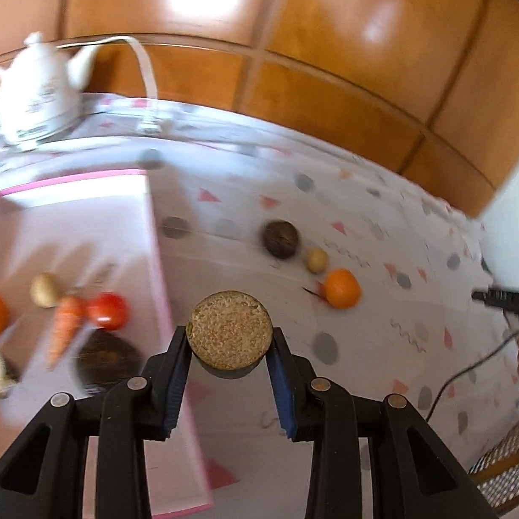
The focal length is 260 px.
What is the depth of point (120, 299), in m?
0.172
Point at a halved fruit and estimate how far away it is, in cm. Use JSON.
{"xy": [228, 335], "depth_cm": 10.3}
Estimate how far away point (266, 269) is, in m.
0.252
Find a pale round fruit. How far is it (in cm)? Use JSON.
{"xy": [45, 289], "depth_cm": 16.2}
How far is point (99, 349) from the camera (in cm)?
14.5
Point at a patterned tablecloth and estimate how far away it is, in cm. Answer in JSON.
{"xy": [378, 352], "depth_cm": 22.4}
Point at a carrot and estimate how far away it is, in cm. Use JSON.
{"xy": [65, 328], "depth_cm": 15.6}
